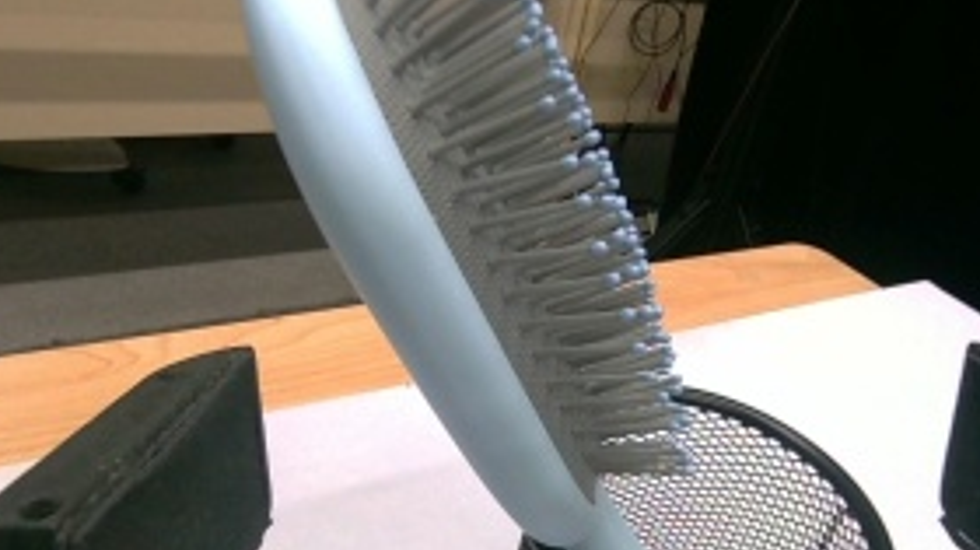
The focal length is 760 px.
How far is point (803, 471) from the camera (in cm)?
20.2
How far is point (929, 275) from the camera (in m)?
1.341
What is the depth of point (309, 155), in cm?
9.3
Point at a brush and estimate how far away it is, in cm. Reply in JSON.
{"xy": [442, 141], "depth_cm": 10.2}
